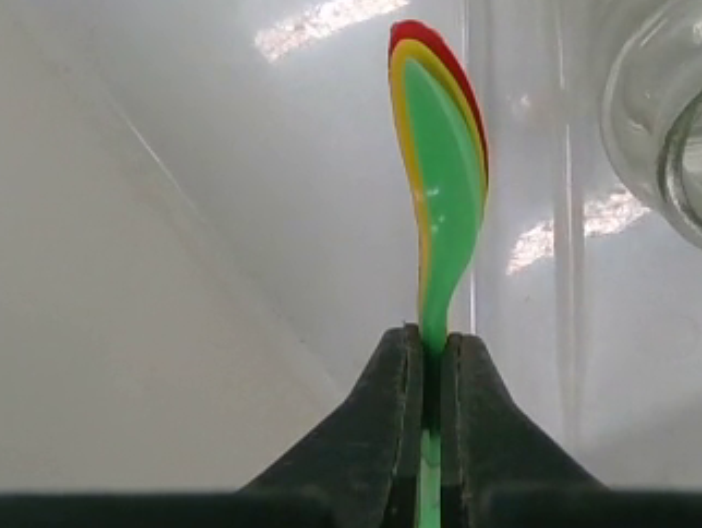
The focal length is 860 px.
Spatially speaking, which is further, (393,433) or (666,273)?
(666,273)

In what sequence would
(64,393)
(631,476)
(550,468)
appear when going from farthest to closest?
(64,393) → (631,476) → (550,468)

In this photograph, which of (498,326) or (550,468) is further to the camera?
(498,326)

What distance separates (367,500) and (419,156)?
2.41 inches

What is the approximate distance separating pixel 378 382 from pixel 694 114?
0.064 metres

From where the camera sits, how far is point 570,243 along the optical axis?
22.2 centimetres

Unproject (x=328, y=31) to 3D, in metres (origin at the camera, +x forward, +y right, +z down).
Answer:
(0.211, -0.005, -0.057)

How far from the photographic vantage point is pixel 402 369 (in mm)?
120

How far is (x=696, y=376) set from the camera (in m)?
0.232

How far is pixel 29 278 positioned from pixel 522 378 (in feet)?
0.477

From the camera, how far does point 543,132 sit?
0.692 ft

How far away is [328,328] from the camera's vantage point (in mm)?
247

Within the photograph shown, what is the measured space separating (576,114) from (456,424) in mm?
130

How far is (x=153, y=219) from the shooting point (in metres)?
0.243

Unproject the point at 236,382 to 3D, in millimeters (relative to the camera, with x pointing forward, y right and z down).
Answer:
(262, -33, 35)

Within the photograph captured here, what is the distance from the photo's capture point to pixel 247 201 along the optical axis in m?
0.235

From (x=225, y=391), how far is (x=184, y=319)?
0.086ft

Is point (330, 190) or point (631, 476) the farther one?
point (631, 476)

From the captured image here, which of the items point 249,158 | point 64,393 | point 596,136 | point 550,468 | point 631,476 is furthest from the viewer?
point 64,393

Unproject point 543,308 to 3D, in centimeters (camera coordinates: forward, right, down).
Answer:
(23.2, 5.3, 1.2)

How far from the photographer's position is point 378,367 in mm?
123

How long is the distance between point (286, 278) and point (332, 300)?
0.046ft

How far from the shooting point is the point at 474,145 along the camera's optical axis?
0.124 meters
